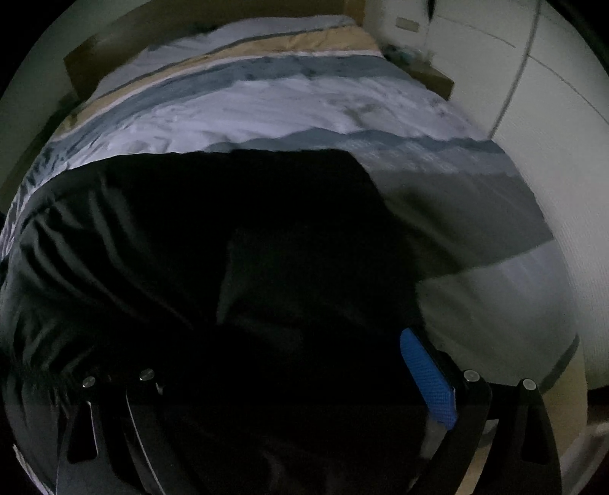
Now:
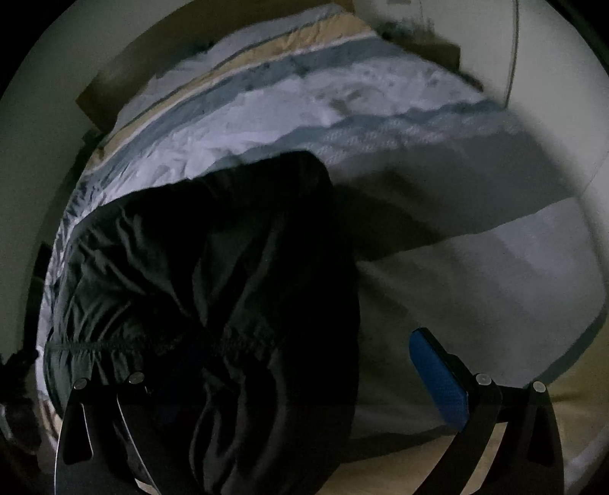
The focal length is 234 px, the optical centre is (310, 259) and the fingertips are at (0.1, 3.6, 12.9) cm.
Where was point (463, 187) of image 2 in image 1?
[474, 220]
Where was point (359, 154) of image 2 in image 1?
[382, 171]
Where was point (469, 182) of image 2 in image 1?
[479, 217]
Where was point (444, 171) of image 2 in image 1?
[459, 203]
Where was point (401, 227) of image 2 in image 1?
[426, 252]
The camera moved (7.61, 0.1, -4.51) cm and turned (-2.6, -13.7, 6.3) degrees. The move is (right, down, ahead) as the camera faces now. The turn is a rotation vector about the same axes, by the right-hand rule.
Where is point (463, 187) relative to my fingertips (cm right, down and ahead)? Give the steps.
Match in image 1: (474, 220)
Lens distortion: too large to triangulate
Depth by eye: about 23.9 cm
Right of the camera: about 19.2 cm
Down from the camera: about -9.1 cm
From the fingertips = (right, down, depth) - fingertips = (19.2, -9.1, 23.9) - (0.1, 3.6, 12.9) = (19.1, -12.7, 11.0) cm
Would closing now pinch that exact spot? no
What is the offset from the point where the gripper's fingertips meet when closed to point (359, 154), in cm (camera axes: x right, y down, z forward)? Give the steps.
Match in image 1: (382, 171)
Lens distortion: small
Without the rotation = (382, 171) rotated by (2.6, 13.7, -6.3) degrees = (439, 137)
Disparity in x = 439 - 359 = 80 px
Pixels from centre = 439 - 310 = 129 px
Depth = (focal length * move right - pixels from centre * move ahead) / disparity = (234 * 7.61 - 129 * (-4.51)) / 80 = (1780.74 - (-581.79)) / 80 = 2362.53 / 80 = 29.5 cm
Right of the camera: about 6.7 cm
Down from the camera: about -14.4 cm
From the fingertips = (right, down, depth) - fingertips = (6.7, -14.4, 29.5) - (0.1, 3.6, 12.9) = (6.6, -18.0, 16.6) cm
Would closing now pinch that exact spot? no
